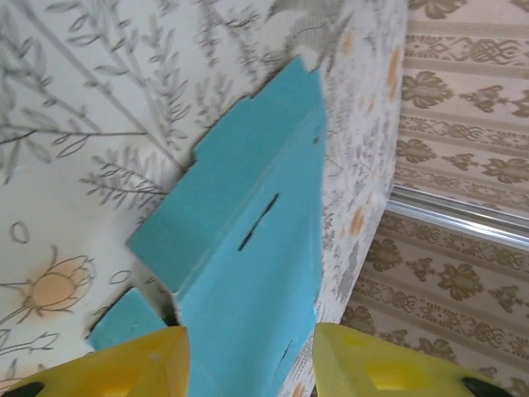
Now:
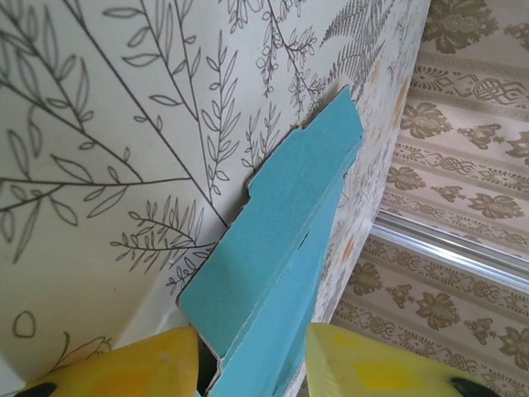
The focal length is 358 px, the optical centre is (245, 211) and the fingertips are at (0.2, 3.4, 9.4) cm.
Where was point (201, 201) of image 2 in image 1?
[161, 154]
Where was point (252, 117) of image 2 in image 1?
[200, 84]
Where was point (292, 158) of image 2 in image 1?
[241, 123]
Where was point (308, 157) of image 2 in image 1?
[259, 122]
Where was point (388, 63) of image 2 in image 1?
[364, 34]
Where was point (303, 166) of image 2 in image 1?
[253, 131]
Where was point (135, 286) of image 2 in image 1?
[108, 219]
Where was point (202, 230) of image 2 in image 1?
[166, 180]
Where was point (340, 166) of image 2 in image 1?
[295, 131]
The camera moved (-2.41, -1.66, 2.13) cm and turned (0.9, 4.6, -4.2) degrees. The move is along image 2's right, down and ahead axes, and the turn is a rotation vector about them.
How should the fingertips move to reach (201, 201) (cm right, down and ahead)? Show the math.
Same point in image 1: (161, 154)
Lens distortion: small
Without the rotation = (161, 154) rotated by (-0.9, -4.6, 4.2) degrees = (135, 151)
Disparity in x = 135 − 201 = -66 px
Pixels from centre = 135 − 245 = -110 px
Depth = (focal length × move right − pixels from centre × move ahead) / disparity = (358 × (-2.41) − (-110) × 2.13) / (-66) = (-862.78 − (-234.3)) / (-66) = -628.48 / (-66) = 9.5 cm
Right of the camera = (x − centre x) × depth / focal length = (201 − 245) × 9.5 / 358 = -1.2 cm
Down from the camera = (y − centre y) × depth / focal length = (201 − 211) × 9.5 / 358 = -0.3 cm
From the fingertips = (right, down, depth) − fingertips = (-1.2, -0.3, 9.5) − (0.2, 3.4, 9.4) = (-1.4, -3.7, 0.1) cm
Between the fingers? no
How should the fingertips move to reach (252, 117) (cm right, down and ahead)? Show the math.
Same point in image 1: (200, 84)
Lens distortion: small
Without the rotation = (200, 84) rotated by (-0.9, -4.6, 4.2) degrees = (180, 85)
Disparity in x = 180 − 252 = -72 px
Pixels from centre = 180 − 245 = -65 px
Depth = (focal length × move right − pixels from centre × move ahead) / disparity = (358 × (-2.41) − (-65) × 2.13) / (-72) = (-862.78 − (-138.45)) / (-72) = -724.33 / (-72) = 10.1 cm
Right of the camera = (x − centre x) × depth / focal length = (252 − 245) × 10.1 / 358 = 0.2 cm
Down from the camera = (y − centre y) × depth / focal length = (117 − 211) × 10.1 / 358 = -2.7 cm
From the fingertips = (right, down, depth) − fingertips = (0.2, -2.7, 10.1) − (0.2, 3.4, 9.4) = (0.0, -6.1, 0.7) cm
Between the fingers? no
